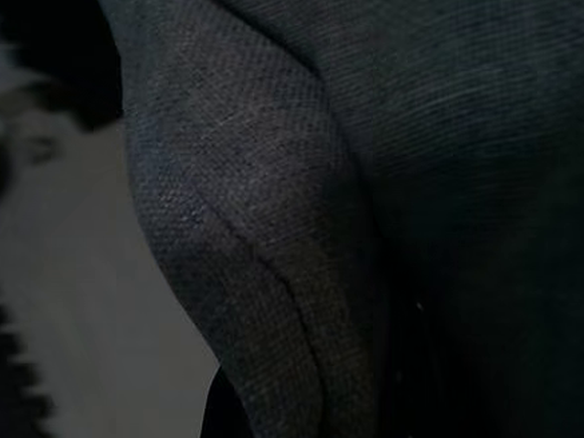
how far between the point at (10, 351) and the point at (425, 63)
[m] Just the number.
0.956
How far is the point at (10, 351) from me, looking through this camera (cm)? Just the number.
86.7
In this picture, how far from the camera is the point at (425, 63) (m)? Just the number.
0.064
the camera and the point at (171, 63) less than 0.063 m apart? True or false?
false
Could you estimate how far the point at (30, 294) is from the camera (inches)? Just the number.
35.5
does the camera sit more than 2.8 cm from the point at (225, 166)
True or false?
true
